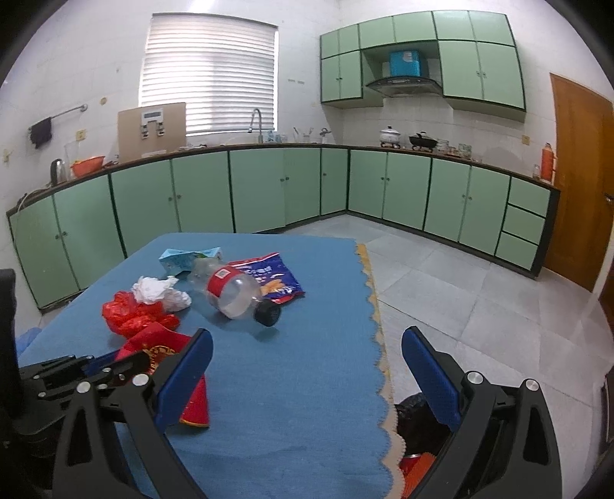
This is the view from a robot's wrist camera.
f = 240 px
Let me know whether pixel x=217, y=359 is farther from the camera than 10 centimetres. True or false?

true

At which pixel can you see a blue snack wrapper, and how far away, in cm?

x=276, y=274, 37.8 centimetres

